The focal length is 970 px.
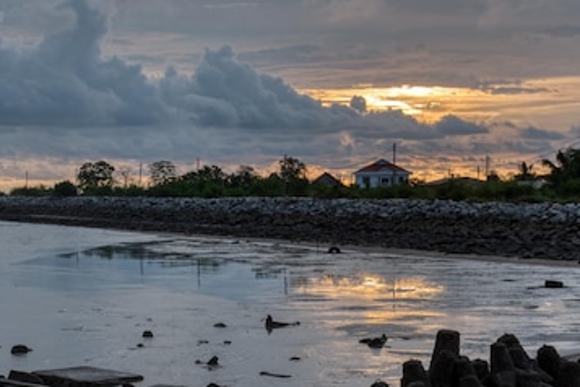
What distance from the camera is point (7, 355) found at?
15.8m

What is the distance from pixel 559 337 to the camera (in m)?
17.0

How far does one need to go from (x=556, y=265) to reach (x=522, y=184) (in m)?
38.1

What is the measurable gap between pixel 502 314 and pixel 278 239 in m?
33.3

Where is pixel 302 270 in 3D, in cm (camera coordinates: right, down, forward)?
(43, 258, 3242)

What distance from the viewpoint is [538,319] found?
63.5ft

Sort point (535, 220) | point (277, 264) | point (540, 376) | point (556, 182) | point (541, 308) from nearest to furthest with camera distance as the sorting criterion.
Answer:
point (540, 376), point (541, 308), point (277, 264), point (535, 220), point (556, 182)

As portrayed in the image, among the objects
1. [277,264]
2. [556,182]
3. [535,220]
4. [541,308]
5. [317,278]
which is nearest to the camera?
[541,308]

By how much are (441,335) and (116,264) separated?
26488 millimetres

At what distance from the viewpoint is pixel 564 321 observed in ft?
62.7

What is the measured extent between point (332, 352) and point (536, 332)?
164 inches

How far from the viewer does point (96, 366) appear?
48.2 ft

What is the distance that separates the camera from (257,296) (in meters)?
24.3

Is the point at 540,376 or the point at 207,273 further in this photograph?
the point at 207,273

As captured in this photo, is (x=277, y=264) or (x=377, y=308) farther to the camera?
(x=277, y=264)

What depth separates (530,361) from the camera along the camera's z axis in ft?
37.8

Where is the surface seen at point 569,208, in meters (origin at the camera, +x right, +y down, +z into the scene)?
(14.85, 0.87, 53.08)

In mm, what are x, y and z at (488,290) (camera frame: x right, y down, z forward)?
(5113, 2516, 25458)

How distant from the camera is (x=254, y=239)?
53740 mm

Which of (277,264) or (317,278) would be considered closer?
(317,278)

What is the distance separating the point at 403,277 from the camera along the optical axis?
29716 millimetres

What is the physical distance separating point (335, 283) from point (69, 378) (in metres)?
15.0

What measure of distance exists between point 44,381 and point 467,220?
45.9 m
